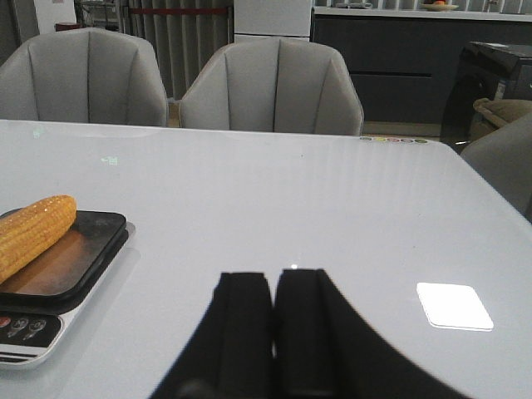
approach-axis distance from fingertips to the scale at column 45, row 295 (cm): 18
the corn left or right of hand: left
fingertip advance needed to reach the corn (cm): 23
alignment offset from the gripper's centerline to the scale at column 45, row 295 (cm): 18 left; 13 down
